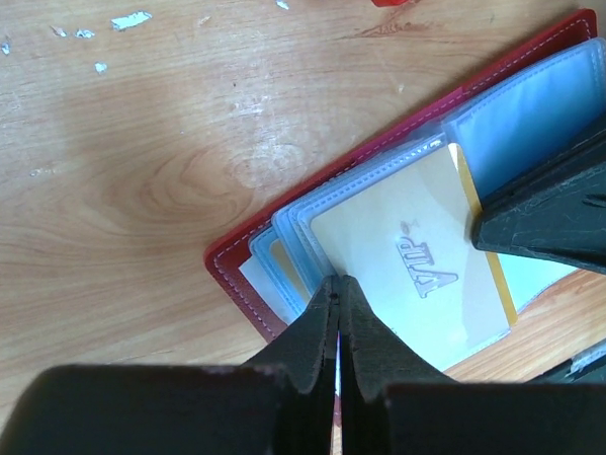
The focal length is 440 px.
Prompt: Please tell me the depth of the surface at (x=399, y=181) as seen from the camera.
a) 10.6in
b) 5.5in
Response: b

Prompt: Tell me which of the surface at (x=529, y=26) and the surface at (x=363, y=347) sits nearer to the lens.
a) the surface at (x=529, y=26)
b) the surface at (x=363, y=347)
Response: b

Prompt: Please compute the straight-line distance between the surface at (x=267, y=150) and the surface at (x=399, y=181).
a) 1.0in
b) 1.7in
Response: b

